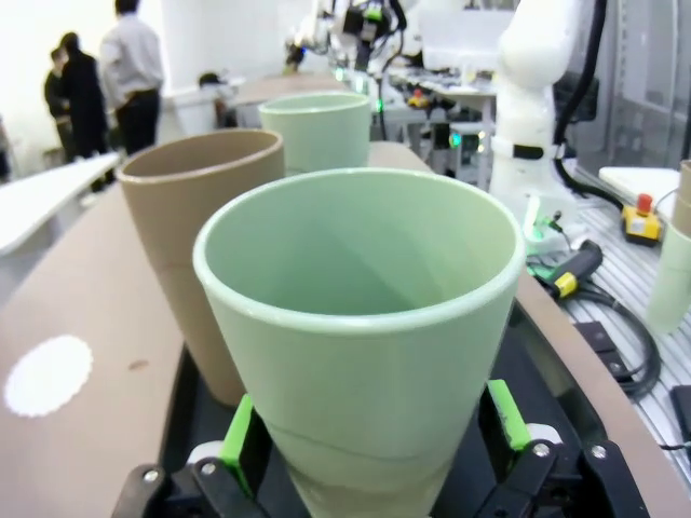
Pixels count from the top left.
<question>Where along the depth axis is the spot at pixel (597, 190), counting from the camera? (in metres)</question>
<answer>0.718</answer>
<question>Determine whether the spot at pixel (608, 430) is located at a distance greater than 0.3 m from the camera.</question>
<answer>Nope</answer>
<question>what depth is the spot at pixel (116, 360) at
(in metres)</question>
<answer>0.282</answer>
